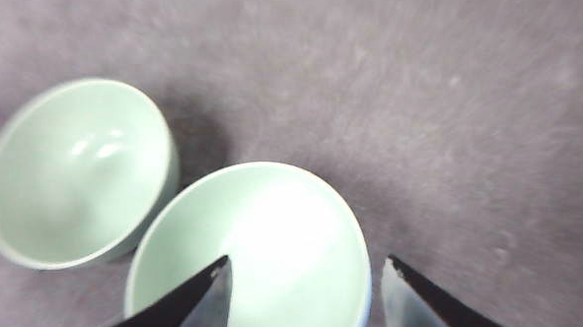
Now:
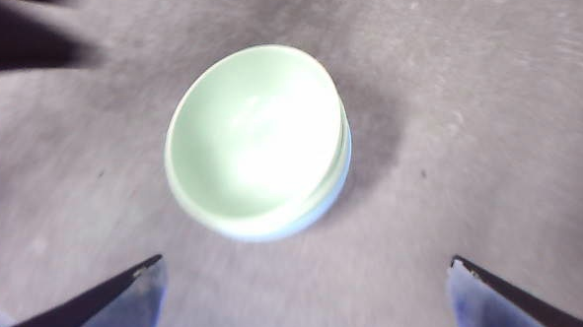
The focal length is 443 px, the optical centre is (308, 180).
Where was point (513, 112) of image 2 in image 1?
out of view
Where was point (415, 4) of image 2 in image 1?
[457, 79]
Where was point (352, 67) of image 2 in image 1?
[372, 155]
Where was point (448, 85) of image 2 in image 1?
[497, 193]
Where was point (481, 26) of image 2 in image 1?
[542, 116]
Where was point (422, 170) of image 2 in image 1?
hidden
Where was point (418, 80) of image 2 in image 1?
[458, 182]
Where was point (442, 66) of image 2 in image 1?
[489, 166]
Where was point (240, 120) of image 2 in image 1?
[223, 222]
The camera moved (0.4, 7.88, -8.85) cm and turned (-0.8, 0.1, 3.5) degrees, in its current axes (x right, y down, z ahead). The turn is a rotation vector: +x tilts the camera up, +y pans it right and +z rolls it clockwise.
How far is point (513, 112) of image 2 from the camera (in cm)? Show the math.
Same point in image 1: out of view, so can't triangulate
Estimated depth: about 36.2 cm
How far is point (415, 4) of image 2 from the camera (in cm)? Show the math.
Same point in image 1: (457, 79)
Lens distortion: small
Without the rotation = (457, 79) rotated by (0.8, -0.1, -3.5) degrees = (450, 64)
Disparity in y = 64 - 4 = 60 px
Pixels from centre = 64 - 180 = -116 px
Depth = (focal length * move down - pixels from centre * move ahead) / disparity = (443 * 7.88 - (-116) * (-8.85)) / 60 = (3490.84 - 1026.6) / 60 = 2464.24 / 60 = 41.1 cm
